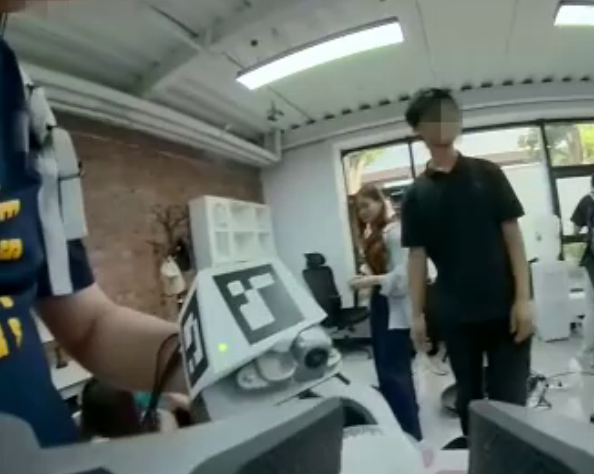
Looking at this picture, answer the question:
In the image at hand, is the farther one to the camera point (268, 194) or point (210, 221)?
point (268, 194)

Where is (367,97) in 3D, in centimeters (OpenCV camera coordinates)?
(69.8, -159.5, 293.6)

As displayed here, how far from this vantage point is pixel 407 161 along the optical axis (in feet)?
10.694

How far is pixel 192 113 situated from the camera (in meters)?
3.076

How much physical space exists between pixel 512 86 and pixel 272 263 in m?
3.501

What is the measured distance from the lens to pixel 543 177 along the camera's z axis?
2.300 m

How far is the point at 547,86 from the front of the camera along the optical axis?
2014 millimetres

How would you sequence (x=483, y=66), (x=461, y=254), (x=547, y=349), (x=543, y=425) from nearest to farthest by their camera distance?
(x=543, y=425) → (x=461, y=254) → (x=547, y=349) → (x=483, y=66)

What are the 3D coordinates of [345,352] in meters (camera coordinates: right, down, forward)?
(0.505, 1.349, 3.032)

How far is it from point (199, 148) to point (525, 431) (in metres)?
3.461

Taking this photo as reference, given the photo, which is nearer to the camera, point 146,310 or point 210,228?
point 146,310

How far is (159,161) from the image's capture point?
2.777 metres

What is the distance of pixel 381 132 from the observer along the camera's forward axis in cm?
322.7

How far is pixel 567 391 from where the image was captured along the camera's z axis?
1062 mm

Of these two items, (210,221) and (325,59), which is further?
(210,221)

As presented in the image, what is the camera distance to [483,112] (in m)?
2.521

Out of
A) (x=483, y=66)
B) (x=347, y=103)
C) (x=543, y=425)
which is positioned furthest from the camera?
(x=347, y=103)

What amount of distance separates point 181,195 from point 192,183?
0.219 meters

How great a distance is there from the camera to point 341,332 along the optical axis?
3.288m

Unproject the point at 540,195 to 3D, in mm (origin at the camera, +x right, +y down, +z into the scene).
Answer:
(2697, -572, 2322)

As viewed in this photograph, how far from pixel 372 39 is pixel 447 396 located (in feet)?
8.219

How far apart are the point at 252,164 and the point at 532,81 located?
3.614 m

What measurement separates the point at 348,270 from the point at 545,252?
2314 mm
